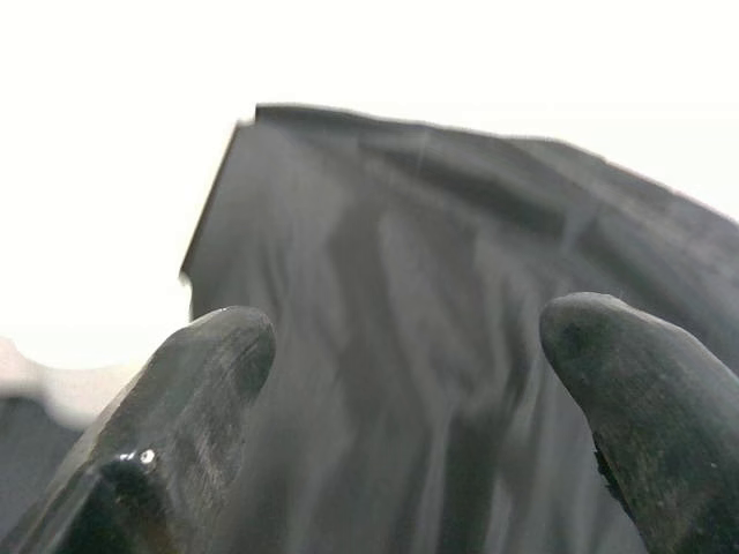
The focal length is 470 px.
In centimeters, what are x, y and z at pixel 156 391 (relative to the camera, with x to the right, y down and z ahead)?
(-3.0, 1.7, 6.5)

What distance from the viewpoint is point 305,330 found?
21.9cm

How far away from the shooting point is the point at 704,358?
0.226 feet

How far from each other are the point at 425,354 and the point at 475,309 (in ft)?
0.159

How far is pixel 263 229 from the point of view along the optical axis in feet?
1.004

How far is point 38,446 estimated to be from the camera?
145 millimetres

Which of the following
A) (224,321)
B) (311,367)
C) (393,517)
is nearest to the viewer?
(224,321)

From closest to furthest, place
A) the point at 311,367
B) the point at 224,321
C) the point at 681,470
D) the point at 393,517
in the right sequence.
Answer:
the point at 681,470 < the point at 224,321 < the point at 393,517 < the point at 311,367

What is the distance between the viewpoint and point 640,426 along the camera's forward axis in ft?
0.226

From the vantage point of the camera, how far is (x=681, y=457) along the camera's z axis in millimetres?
62

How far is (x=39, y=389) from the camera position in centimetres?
16.1

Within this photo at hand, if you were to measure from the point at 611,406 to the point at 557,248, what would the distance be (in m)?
0.268

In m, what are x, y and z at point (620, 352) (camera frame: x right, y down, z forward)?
(0.041, 0.014, 0.076)

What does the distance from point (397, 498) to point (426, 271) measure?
14.6cm

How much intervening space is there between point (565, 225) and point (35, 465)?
34.8 cm

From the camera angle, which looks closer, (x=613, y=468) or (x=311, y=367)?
(x=613, y=468)

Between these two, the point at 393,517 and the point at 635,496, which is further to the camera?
the point at 393,517

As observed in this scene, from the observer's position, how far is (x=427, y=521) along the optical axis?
0.146m

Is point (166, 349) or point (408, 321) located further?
point (408, 321)

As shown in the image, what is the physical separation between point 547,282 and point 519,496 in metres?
0.153

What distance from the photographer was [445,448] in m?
0.168

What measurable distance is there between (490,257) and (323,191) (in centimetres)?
15.0

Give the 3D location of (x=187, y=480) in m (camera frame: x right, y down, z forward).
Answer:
(-0.024, 0.028, 0.062)
